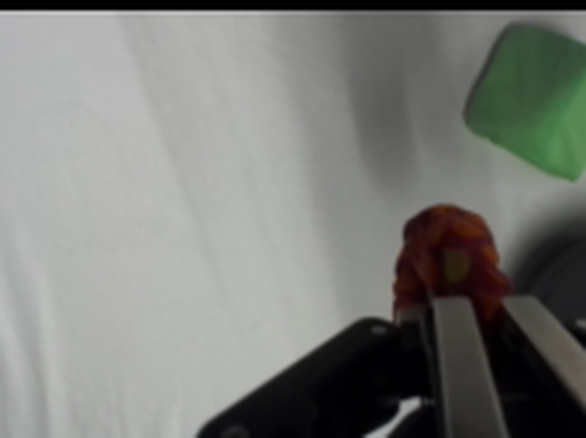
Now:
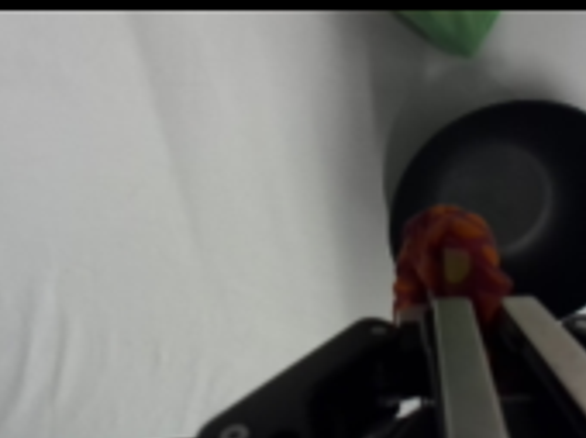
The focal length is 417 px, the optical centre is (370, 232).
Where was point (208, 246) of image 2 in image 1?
hidden
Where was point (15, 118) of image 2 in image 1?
[150, 274]
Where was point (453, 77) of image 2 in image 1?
[557, 198]
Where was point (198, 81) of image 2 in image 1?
[317, 225]
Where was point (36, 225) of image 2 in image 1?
[165, 366]
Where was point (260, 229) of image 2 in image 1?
hidden
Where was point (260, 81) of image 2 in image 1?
[374, 220]
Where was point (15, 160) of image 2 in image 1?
[148, 310]
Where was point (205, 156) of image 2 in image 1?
[323, 291]
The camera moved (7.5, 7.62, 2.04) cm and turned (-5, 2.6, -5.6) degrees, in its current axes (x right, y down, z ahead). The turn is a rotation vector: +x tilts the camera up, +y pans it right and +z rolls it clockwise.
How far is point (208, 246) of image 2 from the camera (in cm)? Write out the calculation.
Same point in image 1: hidden, so can't triangulate
Depth by eye: about 36.7 cm
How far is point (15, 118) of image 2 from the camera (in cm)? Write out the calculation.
Same point in image 1: (150, 274)
Lens distortion: small
With the camera's turn undone = (150, 274) rotated by (5, -2.6, 5.6) degrees = (125, 215)
Shift in x = 125 - 15 = 110 px
Pixels from centre = 125 - 370 = -245 px
Depth = (focal length * move right - pixels from centre * move ahead) / shift = (417 * 7.5 - (-245) * 2.04) / 110 = (3127.5 - (-499.8)) / 110 = 3627.3 / 110 = 33.0 cm
